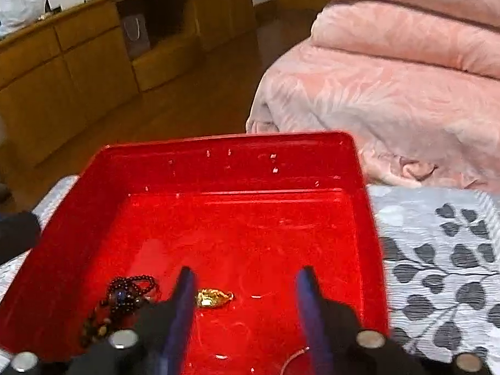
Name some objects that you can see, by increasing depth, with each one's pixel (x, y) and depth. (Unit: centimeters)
gold pendant: [206, 298], 24.4 cm
wooden cabinet: [101, 73], 151.9 cm

